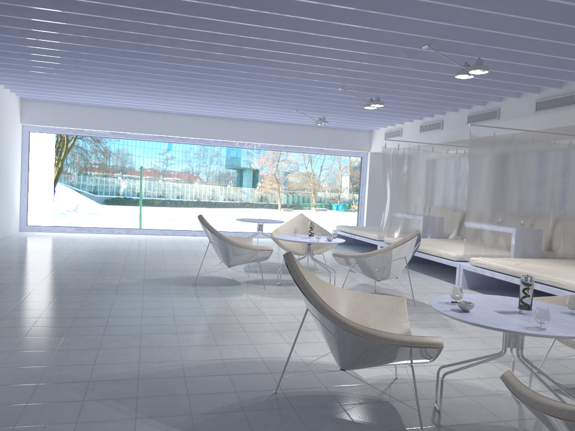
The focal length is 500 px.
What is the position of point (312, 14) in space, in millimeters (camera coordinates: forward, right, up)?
(3981, 200, 1605)

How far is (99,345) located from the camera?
10.6ft

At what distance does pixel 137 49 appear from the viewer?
5295 mm

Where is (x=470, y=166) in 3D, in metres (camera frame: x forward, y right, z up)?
(5.95, 2.19, 0.59)

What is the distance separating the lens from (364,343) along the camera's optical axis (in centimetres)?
221

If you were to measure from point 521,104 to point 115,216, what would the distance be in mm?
8654

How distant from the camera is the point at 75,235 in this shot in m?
9.29

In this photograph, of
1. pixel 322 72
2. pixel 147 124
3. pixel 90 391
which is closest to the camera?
pixel 90 391

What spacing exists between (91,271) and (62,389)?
11.2 ft

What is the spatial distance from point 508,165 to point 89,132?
7.47 metres

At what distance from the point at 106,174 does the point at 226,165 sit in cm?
274

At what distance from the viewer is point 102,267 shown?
6.10 metres

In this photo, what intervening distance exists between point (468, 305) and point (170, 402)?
5.02 ft

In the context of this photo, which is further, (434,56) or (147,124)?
(147,124)

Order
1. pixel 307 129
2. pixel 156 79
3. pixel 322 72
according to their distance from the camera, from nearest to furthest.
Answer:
pixel 322 72
pixel 156 79
pixel 307 129

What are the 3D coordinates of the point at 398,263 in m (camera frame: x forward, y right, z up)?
(4.99, 1.12, -0.48)

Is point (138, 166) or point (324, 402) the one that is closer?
point (324, 402)

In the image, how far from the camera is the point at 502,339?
252cm

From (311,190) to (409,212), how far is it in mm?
4592

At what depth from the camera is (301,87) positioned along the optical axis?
688cm

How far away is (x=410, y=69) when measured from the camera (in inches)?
213

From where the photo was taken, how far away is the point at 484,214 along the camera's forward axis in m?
6.07

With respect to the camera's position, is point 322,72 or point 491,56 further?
point 322,72
